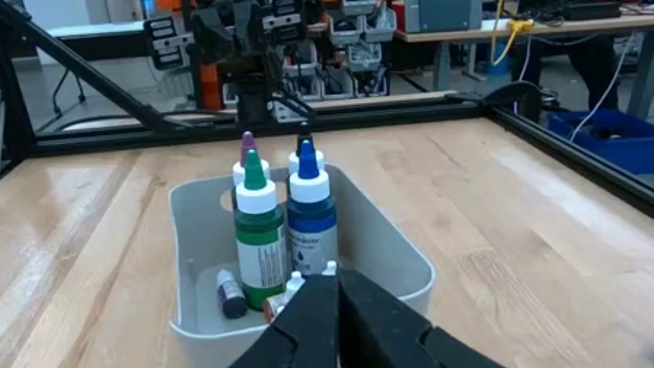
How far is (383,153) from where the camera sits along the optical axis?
645 millimetres

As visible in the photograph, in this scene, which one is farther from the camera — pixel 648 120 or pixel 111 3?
pixel 111 3

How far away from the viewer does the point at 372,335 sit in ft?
0.235

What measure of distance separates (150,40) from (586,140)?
255.9 cm

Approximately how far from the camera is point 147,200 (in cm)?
53.7

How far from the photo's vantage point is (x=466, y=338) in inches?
12.63

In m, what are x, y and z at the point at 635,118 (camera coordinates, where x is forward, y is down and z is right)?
(2.642, -0.345, 1.637)

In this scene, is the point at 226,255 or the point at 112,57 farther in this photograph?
the point at 112,57

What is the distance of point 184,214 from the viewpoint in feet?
1.218

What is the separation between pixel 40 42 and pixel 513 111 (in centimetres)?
69.5

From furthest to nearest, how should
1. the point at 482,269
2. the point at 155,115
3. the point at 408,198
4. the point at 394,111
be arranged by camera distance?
the point at 394,111, the point at 155,115, the point at 408,198, the point at 482,269

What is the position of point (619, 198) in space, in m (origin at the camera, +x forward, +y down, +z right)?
(0.500, 0.016, 0.297)

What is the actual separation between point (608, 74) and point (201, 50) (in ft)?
9.542

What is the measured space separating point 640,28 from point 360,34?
4.734 feet

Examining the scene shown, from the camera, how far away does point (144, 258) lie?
422mm

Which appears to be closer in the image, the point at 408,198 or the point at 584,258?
the point at 584,258

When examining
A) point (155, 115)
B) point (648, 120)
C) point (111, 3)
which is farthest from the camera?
point (111, 3)

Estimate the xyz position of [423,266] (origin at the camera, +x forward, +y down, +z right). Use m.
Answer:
(0.257, 0.045, 0.051)

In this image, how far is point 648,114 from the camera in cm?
293.7

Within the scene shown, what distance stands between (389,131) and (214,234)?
0.403 meters

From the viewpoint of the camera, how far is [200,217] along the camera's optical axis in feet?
1.250

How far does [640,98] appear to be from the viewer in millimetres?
2826

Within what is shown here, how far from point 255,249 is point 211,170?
311 millimetres
